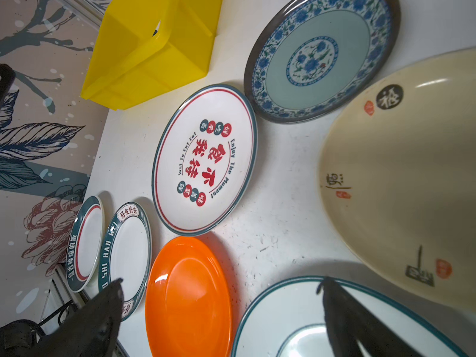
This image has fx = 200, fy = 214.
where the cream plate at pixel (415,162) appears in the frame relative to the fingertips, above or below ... above
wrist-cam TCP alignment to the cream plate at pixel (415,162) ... 0.14 m right and 0.03 m up
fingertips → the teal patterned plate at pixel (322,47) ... 0.24 m
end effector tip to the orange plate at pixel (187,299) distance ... 0.19 m
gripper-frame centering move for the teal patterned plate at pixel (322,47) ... 0.11 m right and 0.11 m up
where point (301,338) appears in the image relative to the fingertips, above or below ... below
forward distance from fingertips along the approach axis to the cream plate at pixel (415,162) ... 0.07 m
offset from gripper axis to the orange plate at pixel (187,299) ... 0.04 m left and 0.16 m down
